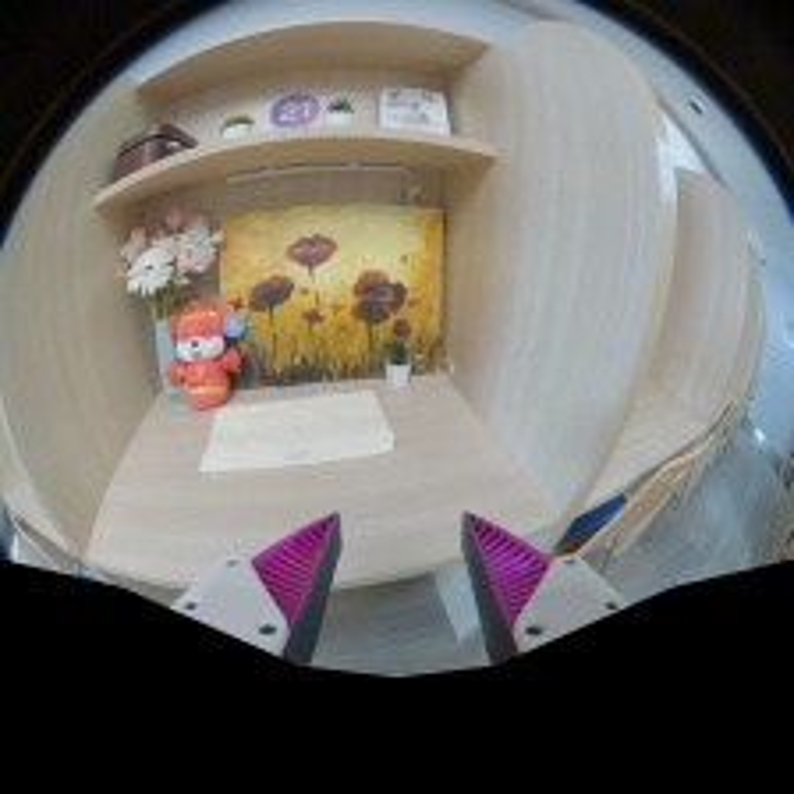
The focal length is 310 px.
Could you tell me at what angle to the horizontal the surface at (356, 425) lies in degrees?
7
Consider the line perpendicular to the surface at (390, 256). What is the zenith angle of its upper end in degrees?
80
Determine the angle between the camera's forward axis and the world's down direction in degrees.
58
